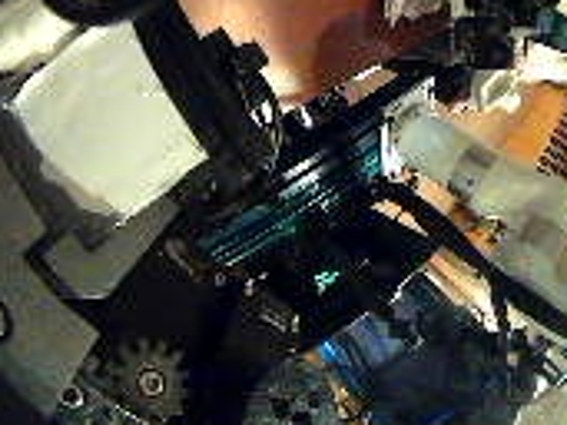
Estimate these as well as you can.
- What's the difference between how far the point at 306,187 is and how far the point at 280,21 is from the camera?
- My estimate is 24.0 cm.
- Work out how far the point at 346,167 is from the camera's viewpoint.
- That's 38.9 cm.
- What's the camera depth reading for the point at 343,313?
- About 40.2 cm from the camera.
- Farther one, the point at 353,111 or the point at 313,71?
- The more distant is the point at 353,111.
